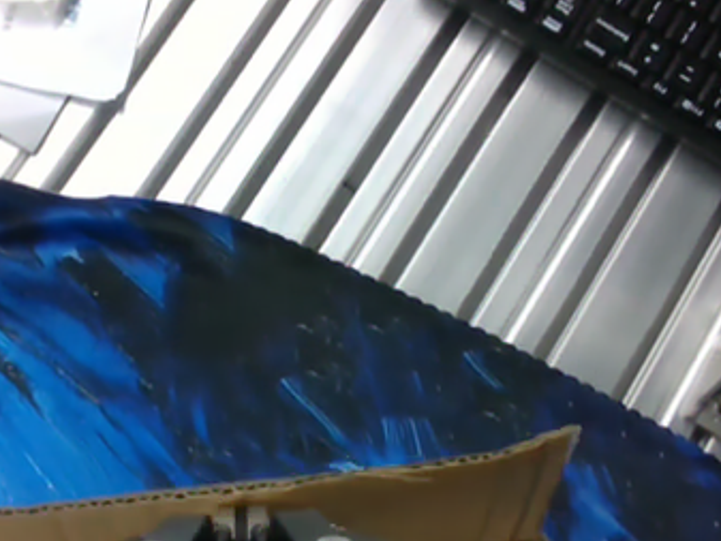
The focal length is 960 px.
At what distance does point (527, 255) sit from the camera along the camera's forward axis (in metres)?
0.47

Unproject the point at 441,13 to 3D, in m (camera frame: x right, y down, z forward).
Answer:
(0.040, -0.126, 0.483)

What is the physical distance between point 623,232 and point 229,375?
0.20 metres

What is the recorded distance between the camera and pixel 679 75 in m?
0.47

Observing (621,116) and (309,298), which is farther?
(621,116)

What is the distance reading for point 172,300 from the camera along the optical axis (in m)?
0.44

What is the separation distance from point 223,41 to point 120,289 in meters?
0.13

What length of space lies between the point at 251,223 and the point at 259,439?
9.9cm

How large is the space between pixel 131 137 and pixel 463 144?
0.16 metres

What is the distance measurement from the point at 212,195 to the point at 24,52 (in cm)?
11.3

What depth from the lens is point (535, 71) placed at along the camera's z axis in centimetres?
48.5

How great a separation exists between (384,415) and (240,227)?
0.11m

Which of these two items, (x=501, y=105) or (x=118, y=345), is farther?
(x=501, y=105)

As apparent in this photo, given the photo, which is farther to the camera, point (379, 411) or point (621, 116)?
point (621, 116)

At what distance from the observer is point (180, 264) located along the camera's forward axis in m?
0.44

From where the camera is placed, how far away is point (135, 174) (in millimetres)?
448

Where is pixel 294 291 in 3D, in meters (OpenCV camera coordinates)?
(-0.031, 0.010, 0.446)

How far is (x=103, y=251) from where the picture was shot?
429mm

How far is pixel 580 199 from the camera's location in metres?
0.48

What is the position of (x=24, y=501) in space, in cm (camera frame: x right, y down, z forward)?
(-14.8, 10.2, 41.7)

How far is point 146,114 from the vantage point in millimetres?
453
